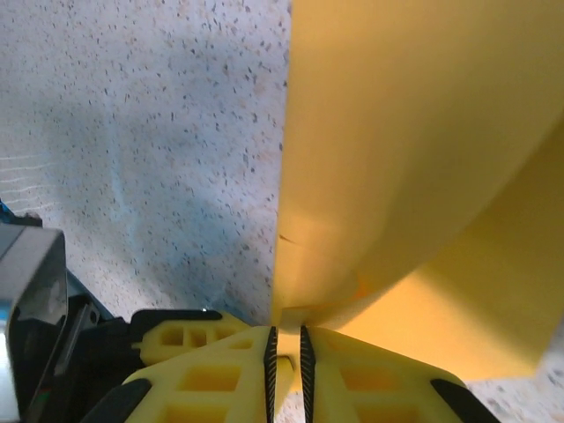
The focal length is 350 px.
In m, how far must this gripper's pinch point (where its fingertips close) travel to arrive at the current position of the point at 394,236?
0.047

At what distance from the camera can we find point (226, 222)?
0.549ft

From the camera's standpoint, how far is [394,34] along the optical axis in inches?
3.78

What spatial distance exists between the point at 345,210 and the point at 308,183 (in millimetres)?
17

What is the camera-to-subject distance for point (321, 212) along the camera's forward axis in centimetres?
12.6

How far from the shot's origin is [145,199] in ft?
0.703

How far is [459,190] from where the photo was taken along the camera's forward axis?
94 mm

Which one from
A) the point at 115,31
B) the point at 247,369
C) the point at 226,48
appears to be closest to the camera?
the point at 247,369

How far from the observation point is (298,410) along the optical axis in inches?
6.55

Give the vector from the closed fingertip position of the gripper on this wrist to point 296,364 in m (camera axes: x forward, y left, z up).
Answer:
(0.056, -0.004, -0.030)

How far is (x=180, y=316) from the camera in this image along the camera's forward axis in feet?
0.511

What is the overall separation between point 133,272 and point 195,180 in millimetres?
119

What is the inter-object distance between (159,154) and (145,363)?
109 mm

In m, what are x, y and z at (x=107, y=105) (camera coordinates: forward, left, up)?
(0.218, 0.112, 0.070)

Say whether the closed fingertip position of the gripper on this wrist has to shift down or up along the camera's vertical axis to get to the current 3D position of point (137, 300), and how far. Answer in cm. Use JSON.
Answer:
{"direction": "down", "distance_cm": 3.0}

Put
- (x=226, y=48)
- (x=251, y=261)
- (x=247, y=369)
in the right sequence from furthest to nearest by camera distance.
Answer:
(x=251, y=261) > (x=226, y=48) > (x=247, y=369)

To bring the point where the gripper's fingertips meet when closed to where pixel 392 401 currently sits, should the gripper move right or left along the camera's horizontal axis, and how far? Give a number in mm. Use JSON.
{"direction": "right", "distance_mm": 16}

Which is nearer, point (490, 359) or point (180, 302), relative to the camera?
point (490, 359)

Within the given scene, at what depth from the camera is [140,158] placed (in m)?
0.207

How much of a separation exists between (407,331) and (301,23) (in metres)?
0.109

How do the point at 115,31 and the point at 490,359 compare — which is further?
the point at 115,31

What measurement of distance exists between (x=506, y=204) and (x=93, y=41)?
0.778 ft

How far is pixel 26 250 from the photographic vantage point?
0.098 meters

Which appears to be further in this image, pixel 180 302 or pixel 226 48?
pixel 180 302

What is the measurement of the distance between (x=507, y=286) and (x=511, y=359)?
0.89 inches

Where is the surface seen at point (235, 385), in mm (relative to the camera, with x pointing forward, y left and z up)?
(64, 9, -32)

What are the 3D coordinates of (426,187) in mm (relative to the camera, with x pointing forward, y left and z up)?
(99, -41, 8)
